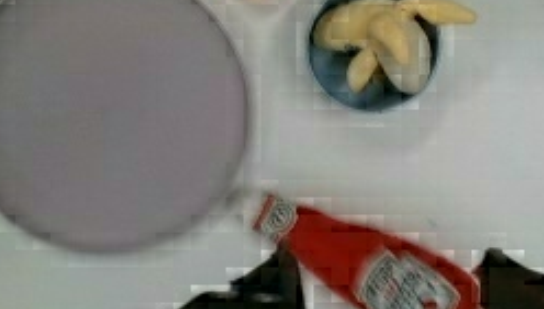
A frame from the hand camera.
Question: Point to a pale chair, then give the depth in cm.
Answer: No pale chair in view, so I can't say.

